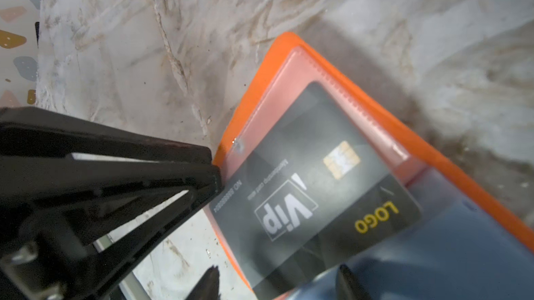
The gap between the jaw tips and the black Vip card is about 3.7 centimetres.
